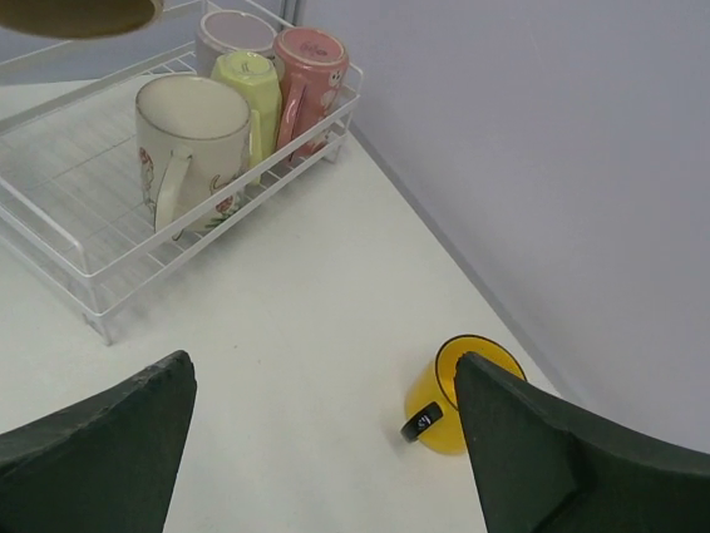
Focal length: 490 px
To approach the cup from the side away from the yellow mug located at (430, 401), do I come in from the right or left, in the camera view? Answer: left
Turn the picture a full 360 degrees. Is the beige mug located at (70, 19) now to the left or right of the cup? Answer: left
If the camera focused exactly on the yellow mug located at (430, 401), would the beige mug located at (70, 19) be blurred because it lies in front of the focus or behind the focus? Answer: in front of the focus
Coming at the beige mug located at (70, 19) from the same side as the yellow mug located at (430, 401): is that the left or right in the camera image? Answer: right
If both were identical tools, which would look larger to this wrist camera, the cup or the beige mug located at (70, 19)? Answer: the beige mug
